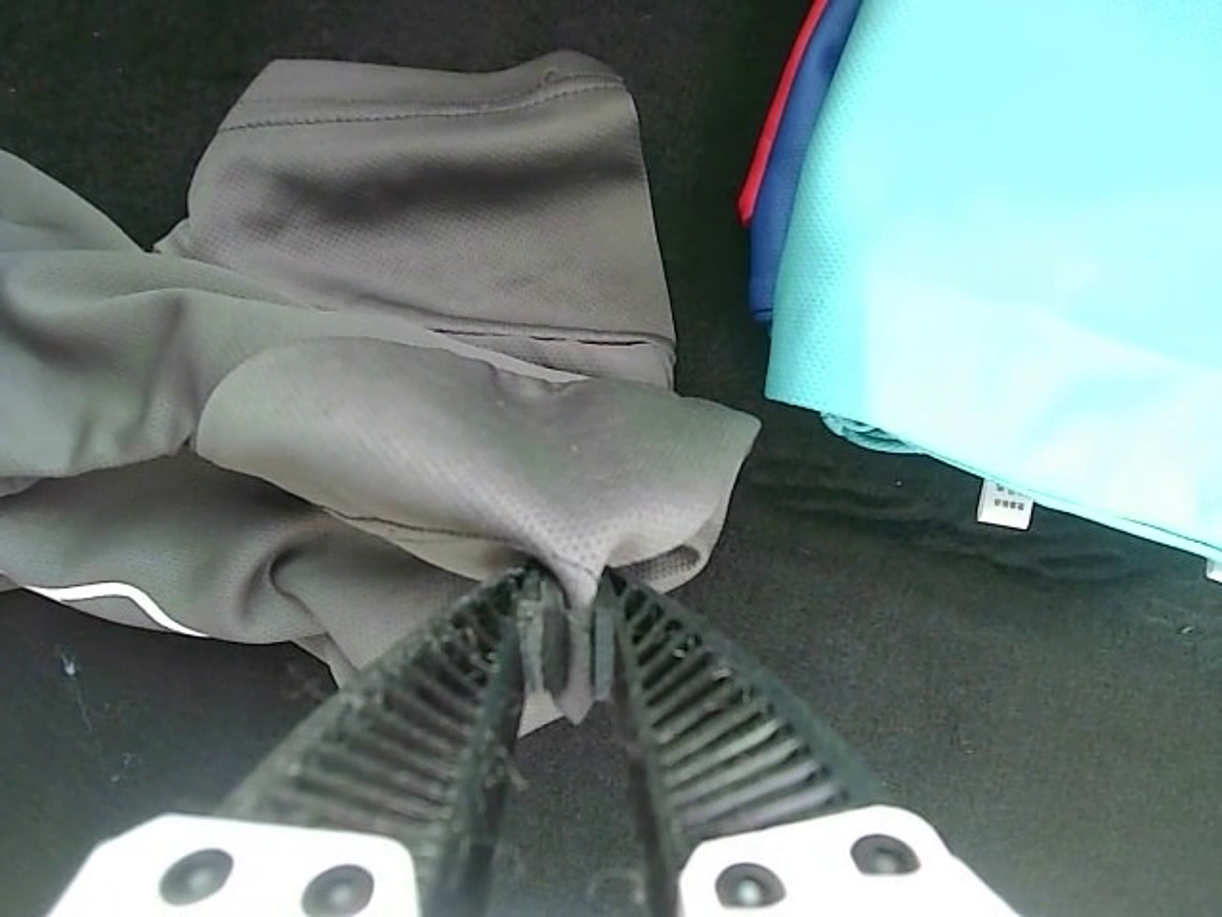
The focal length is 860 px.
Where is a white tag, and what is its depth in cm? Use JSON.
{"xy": [1003, 507], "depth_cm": 23.0}
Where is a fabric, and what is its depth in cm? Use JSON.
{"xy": [291, 425], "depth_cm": 14.4}
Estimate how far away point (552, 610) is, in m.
0.13
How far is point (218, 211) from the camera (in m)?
0.22
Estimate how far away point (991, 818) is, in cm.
26.1
